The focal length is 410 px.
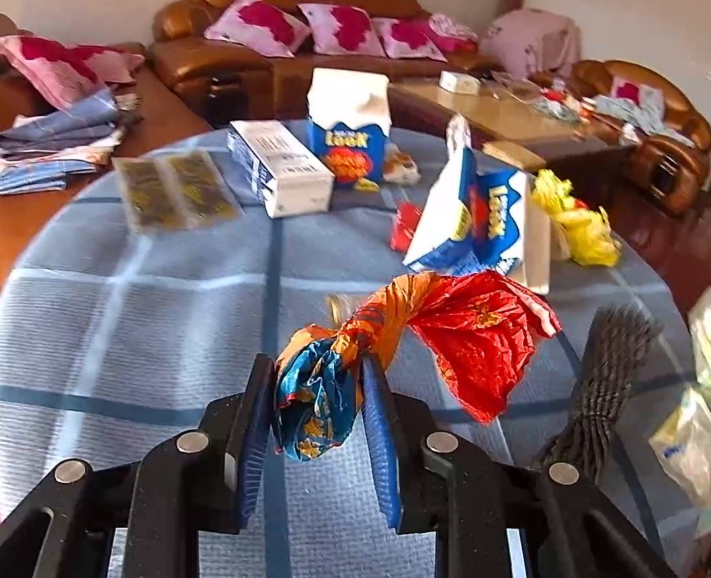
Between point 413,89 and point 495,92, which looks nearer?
point 413,89

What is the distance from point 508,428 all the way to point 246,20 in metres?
2.25

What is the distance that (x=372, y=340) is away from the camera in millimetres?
126

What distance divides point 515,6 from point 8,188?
4519mm

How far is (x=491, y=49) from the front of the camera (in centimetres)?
310.8

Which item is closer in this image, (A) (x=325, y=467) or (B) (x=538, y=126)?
(A) (x=325, y=467)

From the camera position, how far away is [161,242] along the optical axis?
0.29m

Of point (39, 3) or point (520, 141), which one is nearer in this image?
point (520, 141)

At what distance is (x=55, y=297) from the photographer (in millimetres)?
220

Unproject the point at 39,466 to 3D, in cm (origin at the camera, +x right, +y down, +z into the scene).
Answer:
(-14.9, 9.0, 13.9)

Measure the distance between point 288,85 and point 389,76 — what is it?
0.56 meters

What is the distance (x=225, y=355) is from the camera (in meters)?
0.22

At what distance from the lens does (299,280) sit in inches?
11.12

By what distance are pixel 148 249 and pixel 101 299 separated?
0.06 metres

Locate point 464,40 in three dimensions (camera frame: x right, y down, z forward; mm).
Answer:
(823, -1744, 2453)

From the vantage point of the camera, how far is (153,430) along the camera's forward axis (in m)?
0.18

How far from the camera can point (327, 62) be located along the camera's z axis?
1911 mm
